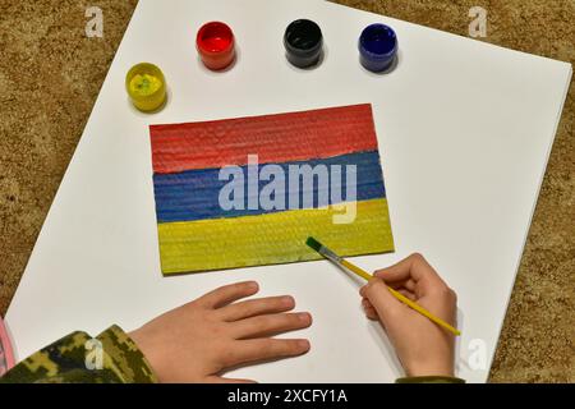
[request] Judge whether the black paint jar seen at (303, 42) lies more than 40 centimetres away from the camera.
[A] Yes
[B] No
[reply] A
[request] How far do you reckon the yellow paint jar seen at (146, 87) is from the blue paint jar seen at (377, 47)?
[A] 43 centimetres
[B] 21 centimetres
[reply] B
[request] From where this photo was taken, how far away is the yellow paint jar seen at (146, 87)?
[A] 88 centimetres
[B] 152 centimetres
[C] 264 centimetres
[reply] A
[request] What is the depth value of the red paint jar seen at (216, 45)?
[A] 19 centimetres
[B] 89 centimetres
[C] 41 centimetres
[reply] B
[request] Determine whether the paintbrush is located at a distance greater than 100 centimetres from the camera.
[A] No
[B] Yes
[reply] A
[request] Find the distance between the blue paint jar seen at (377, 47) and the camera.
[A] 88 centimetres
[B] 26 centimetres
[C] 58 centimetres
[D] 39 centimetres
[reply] A
